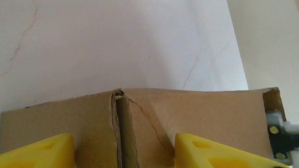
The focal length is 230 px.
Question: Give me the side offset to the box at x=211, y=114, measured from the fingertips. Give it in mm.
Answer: Right: 46 millimeters

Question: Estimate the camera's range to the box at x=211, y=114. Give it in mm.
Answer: 117 millimeters

